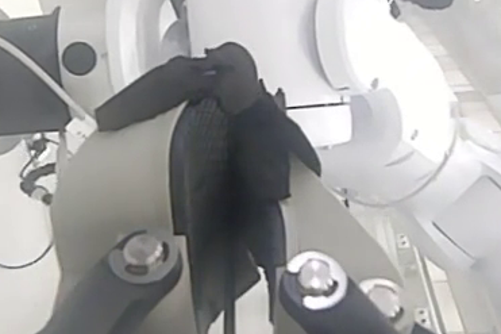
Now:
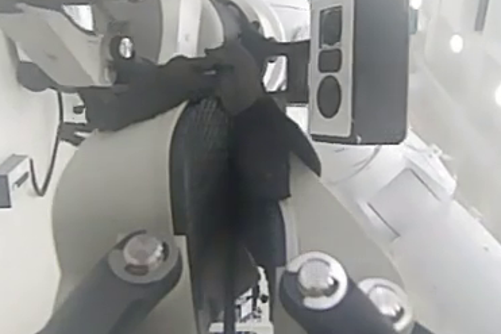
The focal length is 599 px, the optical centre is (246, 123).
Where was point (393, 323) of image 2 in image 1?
on the gripper
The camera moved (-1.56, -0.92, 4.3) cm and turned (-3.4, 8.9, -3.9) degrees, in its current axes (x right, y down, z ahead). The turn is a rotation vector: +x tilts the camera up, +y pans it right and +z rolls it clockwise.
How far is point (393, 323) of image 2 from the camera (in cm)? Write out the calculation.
Same point in image 1: it moves with the camera, so can't triangulate
Estimated depth ≈ 8.5 cm
